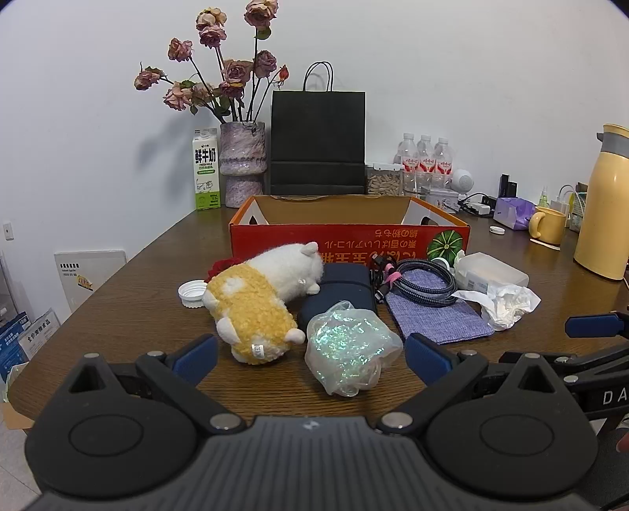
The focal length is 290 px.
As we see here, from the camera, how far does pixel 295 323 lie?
0.224m

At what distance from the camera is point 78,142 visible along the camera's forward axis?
0.774 m

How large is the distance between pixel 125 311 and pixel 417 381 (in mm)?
318

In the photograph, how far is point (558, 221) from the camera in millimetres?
538

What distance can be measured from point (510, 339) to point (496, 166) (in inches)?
35.32

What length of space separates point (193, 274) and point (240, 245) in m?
0.092

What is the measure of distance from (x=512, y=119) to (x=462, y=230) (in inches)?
33.16

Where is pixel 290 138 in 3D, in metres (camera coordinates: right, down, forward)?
(-0.059, -0.337, 0.739)

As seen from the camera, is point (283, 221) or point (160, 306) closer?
point (160, 306)

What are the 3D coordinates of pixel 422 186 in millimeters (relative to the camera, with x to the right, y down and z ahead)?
(323, -227, 802)

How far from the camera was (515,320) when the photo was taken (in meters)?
0.262

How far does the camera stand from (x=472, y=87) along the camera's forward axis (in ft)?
2.523

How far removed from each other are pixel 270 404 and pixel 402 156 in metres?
0.839

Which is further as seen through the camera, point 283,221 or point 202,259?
point 283,221

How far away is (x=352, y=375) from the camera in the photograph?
0.177 m

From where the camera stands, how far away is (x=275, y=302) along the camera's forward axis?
0.230 metres

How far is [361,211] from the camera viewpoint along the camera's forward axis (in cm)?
58.8

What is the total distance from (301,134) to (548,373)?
2.552 ft

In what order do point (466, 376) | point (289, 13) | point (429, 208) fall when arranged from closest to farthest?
point (466, 376), point (429, 208), point (289, 13)

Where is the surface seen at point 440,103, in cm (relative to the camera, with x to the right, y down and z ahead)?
(42.1, -52.8, 79.7)

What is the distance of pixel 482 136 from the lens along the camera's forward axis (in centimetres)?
83.8

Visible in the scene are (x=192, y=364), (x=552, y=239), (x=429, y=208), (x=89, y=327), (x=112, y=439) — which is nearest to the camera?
(x=112, y=439)

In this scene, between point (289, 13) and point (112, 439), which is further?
point (289, 13)
